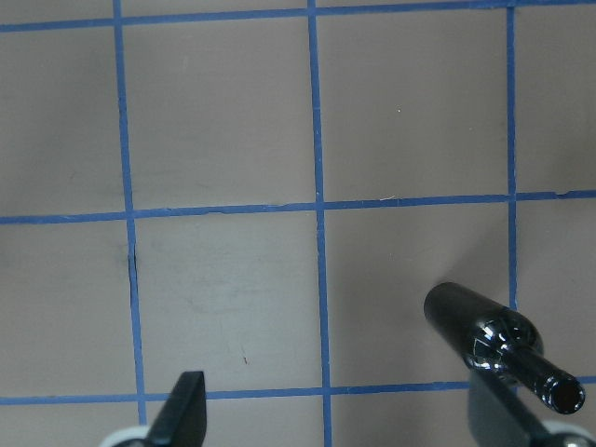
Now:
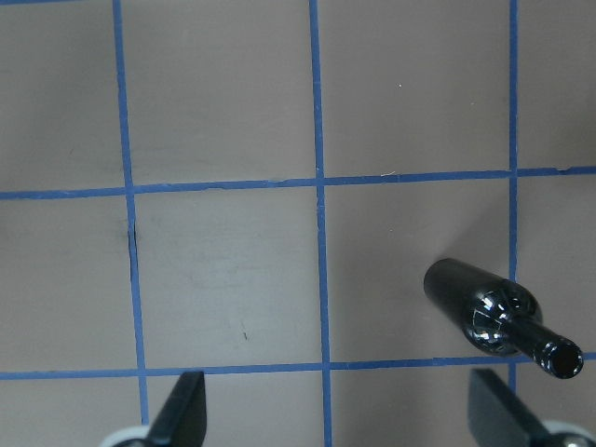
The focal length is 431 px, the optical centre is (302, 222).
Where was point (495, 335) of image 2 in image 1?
[496, 365]
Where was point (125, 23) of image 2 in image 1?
[126, 50]
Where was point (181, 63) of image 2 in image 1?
[182, 89]
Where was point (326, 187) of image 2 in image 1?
[326, 211]
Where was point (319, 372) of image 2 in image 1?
[320, 396]
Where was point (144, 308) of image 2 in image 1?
[144, 333]
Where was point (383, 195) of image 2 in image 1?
[382, 219]
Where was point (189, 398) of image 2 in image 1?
on the gripper
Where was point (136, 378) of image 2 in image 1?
[135, 403]
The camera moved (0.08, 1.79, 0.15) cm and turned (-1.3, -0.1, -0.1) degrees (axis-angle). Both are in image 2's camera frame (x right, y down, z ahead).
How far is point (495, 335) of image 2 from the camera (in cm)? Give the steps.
In image 1: (496, 365)
Lens distortion: small
Without the rotation = (496, 365) rotated by (1.3, 0.1, 0.1) degrees = (495, 355)
Disparity in y = 355 - 335 = 20 px
Pixels from centre = 355 - 222 = 133 px
Depth = (focal length × move down - pixels from centre × move ahead) / disparity = (431 × 1.79 - 133 × 0.15) / 20 = (771.49 - 19.95) / 20 = 751.54 / 20 = 37.6 cm
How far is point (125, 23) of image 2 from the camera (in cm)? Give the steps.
In image 1: (126, 50)
Lens distortion: small
Without the rotation = (126, 50) rotated by (1.3, 0.1, 0.1) degrees = (126, 38)
Disparity in y = 38 - 23 = 15 px
Pixels from centre = 38 - 222 = -184 px
Depth = (focal length × move down - pixels from centre × move ahead) / disparity = (431 × 1.79 - (-184) × 0.15) / 15 = (771.49 - (-27.6)) / 15 = 799.09 / 15 = 53.3 cm
